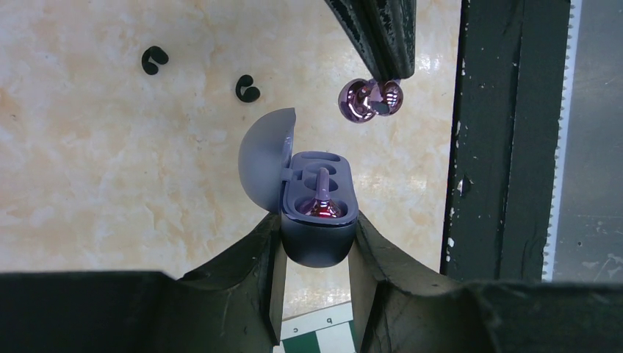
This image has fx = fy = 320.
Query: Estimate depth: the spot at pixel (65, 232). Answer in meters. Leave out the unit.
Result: 0.313
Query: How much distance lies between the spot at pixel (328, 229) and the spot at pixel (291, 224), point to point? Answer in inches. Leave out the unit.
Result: 0.5
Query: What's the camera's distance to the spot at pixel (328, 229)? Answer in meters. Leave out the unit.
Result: 0.102
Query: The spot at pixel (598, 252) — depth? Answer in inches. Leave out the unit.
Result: 14.3
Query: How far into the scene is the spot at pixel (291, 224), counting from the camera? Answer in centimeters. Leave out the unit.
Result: 10.5
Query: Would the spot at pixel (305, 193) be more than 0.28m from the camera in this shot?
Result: No.
